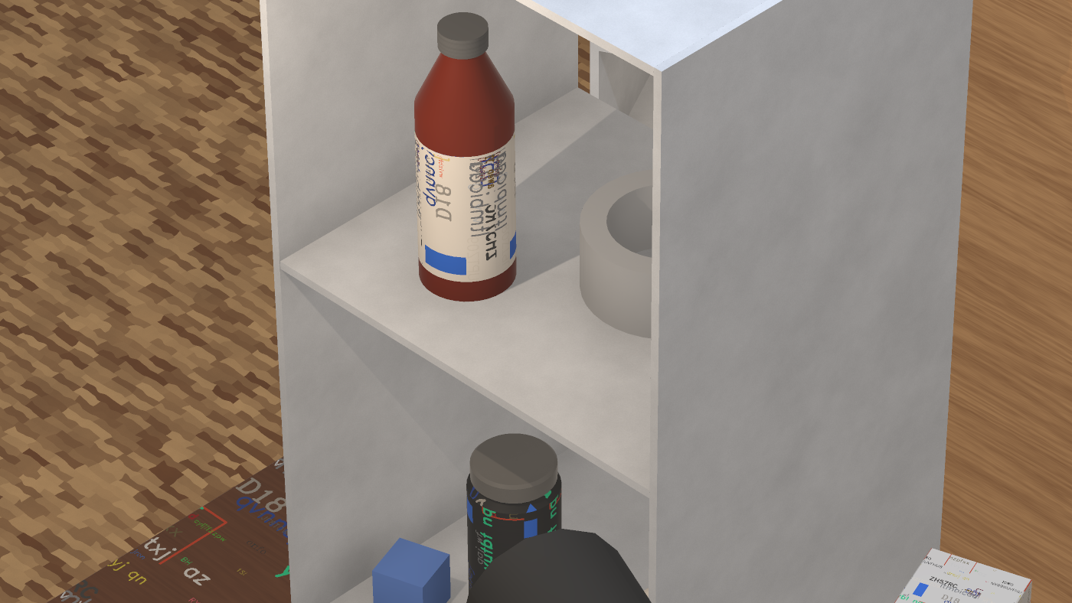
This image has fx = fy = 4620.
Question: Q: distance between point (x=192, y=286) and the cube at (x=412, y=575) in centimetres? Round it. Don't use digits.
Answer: One hundred forty-six centimetres

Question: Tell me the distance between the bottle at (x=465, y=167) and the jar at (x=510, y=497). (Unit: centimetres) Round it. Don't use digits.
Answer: Twenty-seven centimetres

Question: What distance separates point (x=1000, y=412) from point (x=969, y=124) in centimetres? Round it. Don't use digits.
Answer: Twenty-four centimetres

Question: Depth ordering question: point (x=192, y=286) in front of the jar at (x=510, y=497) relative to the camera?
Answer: Nope

